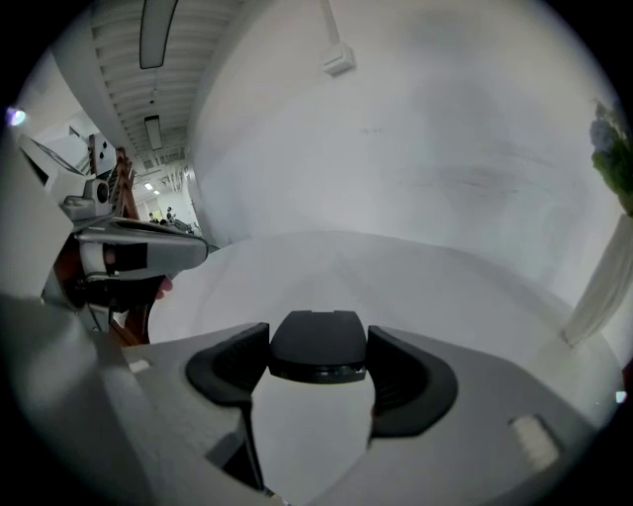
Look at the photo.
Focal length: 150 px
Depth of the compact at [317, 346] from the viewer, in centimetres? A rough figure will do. Maybe 10 centimetres.
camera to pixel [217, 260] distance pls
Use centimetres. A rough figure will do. I'd estimate 46 centimetres.
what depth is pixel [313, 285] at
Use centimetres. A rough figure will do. Depth: 29 centimetres.
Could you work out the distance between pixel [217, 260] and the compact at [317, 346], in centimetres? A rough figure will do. Roughly 50 centimetres in a straight line.
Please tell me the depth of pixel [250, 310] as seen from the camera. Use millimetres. Approximately 244 millimetres.
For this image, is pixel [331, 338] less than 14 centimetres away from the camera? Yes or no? Yes.
